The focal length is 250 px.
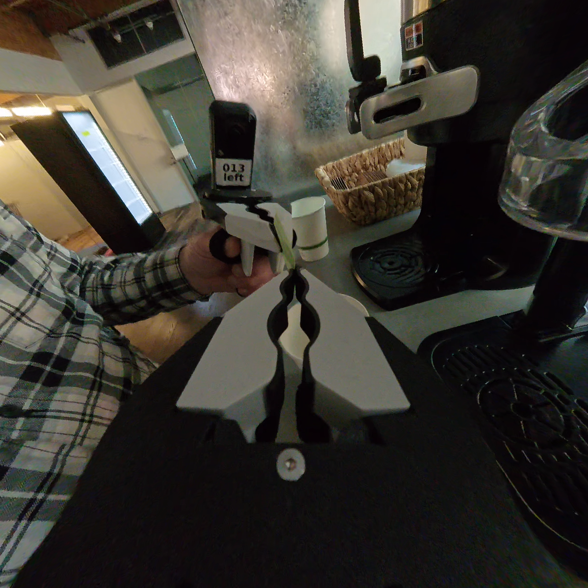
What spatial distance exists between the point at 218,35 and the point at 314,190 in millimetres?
458

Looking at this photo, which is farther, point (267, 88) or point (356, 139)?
point (356, 139)

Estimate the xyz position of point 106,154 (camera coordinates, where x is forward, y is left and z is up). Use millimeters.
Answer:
(3863, 2933, 2189)

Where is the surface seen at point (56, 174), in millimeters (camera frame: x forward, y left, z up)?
(3513, 3387, 1708)

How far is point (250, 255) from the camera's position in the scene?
21.6cm

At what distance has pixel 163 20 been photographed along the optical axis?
4.250m

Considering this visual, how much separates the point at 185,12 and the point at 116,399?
0.853 meters

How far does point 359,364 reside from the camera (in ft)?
0.250

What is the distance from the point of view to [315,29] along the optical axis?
0.626m

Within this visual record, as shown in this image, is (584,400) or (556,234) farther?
(584,400)

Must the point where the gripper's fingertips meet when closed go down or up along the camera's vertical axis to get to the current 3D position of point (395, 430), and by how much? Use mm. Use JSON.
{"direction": "down", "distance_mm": 48}

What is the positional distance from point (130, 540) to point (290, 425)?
10.36 inches

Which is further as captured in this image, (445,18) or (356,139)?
(356,139)

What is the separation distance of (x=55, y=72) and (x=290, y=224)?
21.658ft

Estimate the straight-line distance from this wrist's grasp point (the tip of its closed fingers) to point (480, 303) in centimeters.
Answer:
30.9

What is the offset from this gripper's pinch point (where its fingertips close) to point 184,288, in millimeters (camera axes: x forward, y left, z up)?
(196, 156, -7)

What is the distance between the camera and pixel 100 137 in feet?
12.658

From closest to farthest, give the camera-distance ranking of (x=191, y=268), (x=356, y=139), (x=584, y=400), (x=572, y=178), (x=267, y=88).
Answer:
1. (x=572, y=178)
2. (x=584, y=400)
3. (x=191, y=268)
4. (x=267, y=88)
5. (x=356, y=139)

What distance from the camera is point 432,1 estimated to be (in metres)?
0.236

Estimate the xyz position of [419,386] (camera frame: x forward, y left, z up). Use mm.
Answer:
(70, -36, -26)

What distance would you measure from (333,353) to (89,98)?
7.182 metres

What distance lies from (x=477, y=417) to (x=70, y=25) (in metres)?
6.799

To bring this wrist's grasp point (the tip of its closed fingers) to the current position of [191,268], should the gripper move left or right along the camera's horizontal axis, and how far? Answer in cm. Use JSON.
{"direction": "left", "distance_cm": 13.4}

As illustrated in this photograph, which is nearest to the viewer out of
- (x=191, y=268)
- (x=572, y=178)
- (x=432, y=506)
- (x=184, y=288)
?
(x=432, y=506)

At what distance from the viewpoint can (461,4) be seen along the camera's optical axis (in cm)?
20.8

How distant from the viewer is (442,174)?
1.332 ft

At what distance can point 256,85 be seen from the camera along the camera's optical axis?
680 millimetres
